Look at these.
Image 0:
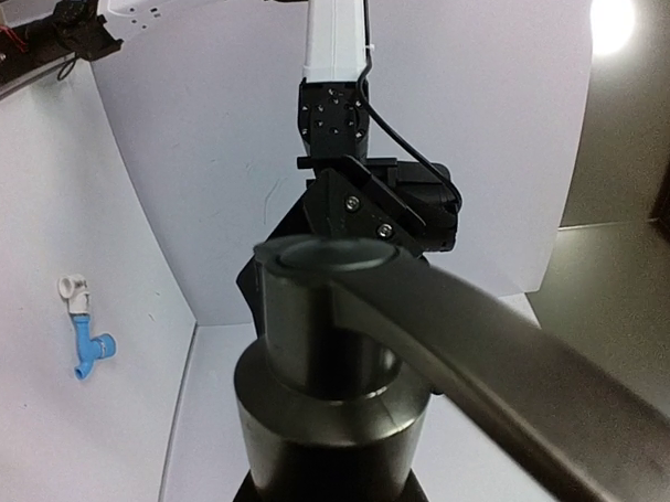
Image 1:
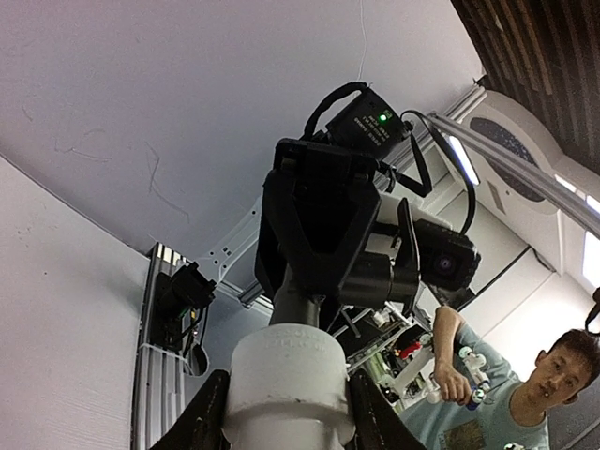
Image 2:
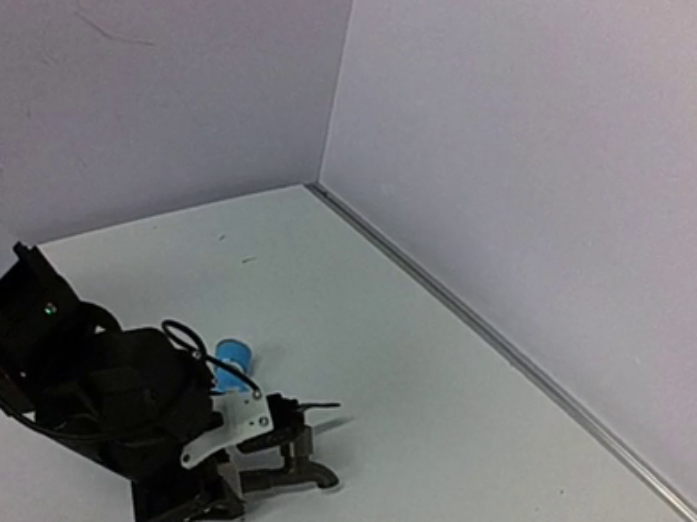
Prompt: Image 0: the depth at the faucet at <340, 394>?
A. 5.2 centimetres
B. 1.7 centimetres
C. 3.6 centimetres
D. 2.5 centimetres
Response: A

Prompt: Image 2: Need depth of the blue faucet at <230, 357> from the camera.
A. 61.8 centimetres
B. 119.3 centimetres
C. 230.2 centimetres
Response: A

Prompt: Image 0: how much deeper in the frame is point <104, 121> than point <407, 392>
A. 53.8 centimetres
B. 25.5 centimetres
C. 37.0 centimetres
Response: A

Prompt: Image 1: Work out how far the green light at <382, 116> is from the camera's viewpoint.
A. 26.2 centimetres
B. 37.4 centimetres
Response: A

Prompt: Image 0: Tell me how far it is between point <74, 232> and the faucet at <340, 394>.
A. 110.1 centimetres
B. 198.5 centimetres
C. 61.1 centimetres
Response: C

